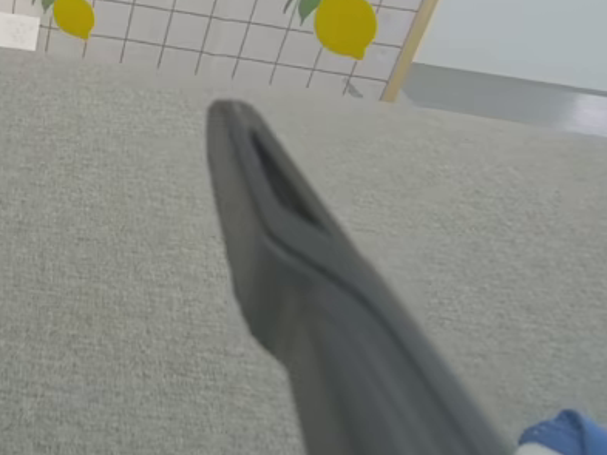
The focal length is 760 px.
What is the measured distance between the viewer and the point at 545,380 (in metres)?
0.319

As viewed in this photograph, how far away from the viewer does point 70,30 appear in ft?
2.998

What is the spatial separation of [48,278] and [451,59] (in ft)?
3.621

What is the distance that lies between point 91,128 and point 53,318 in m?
0.127

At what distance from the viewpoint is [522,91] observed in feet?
4.463

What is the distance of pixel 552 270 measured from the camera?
0.378 meters

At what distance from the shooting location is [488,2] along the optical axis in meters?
1.231

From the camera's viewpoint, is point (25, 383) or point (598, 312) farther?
point (598, 312)

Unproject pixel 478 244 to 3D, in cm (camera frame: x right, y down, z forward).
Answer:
(7.1, 0.5, 37.6)

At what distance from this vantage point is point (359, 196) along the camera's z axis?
377mm

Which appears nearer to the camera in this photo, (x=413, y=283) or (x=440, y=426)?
(x=440, y=426)

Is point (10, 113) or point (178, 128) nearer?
point (10, 113)

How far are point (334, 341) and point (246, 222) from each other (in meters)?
0.019

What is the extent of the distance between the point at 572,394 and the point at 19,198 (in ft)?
0.685

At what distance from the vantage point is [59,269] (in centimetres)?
27.3

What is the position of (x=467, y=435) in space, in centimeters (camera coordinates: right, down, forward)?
(1.2, 1.6, 7.2)

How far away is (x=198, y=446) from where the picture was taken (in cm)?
24.1

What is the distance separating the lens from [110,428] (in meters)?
0.234

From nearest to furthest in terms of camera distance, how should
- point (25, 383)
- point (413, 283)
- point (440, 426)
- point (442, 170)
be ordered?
point (440, 426) < point (25, 383) < point (413, 283) < point (442, 170)

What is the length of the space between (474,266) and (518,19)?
99.1cm

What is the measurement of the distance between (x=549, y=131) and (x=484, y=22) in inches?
30.44

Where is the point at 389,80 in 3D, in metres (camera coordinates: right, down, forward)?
(0.111, -0.194, 1.069)

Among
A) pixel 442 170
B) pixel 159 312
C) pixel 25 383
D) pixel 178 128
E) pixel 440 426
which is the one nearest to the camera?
pixel 440 426
